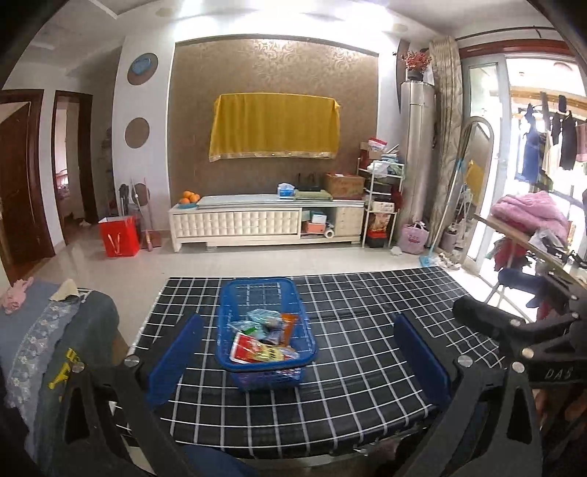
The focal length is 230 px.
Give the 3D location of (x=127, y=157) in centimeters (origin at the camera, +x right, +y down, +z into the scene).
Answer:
(-169.3, -87.2, 163.9)

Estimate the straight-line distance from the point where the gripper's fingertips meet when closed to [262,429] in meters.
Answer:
0.353

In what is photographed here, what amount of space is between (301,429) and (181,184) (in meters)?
2.186

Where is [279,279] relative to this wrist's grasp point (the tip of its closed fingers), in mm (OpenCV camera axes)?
(-44, 49, 422)

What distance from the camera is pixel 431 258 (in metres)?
1.863

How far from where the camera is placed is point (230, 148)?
5.889 ft

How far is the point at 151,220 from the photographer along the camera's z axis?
6.397 feet

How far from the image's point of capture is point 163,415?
0.286 m

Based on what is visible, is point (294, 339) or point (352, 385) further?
point (294, 339)

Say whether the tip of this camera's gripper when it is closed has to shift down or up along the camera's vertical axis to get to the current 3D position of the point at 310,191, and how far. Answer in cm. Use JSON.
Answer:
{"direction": "up", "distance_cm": 51.7}

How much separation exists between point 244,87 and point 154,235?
5.489 ft

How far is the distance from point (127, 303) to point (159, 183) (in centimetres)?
122.8

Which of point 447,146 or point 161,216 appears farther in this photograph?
point 161,216

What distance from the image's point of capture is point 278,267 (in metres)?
1.694

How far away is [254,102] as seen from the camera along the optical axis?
1661mm

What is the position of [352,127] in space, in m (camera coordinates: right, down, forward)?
(0.535, -1.150, 1.942)

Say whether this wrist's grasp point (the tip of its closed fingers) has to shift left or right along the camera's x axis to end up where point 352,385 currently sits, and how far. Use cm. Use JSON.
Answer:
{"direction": "right", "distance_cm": 11.9}

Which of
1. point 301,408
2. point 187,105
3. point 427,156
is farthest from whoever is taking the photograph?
point 427,156

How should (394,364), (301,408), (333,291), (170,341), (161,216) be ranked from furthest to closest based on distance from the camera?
(161,216)
(333,291)
(394,364)
(301,408)
(170,341)

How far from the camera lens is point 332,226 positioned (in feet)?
6.609

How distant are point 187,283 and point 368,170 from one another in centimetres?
171.1

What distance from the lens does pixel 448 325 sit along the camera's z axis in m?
0.551

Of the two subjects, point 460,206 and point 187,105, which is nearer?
point 187,105

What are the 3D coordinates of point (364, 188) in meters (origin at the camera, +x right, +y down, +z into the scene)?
(0.618, -0.523, 1.951)

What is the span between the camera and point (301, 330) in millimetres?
437

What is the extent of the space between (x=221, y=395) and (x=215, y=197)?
179.1 cm
